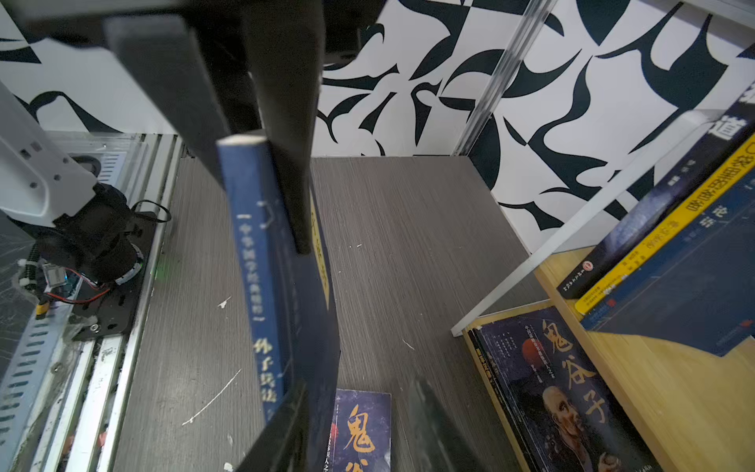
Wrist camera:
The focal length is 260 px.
Quick one: fingertip distance to the navy book @ (284, 277)? Reply in plain English.
=> Close to 46 mm.
the move, not forward, that aims the claw at the yellow strip @ (662, 235)? Reply in plain English.
=> Move 220 mm to the right and 4 mm up to align with the yellow strip @ (662, 235).
Am I, at my fingertips, closer than 500 mm to the cover @ (580, 435)? (Y/N)
=> Y.
how far ahead along the gripper direction is the yellow strip @ (662, 235)
Reply in plain English.
=> Around 107 mm forward.
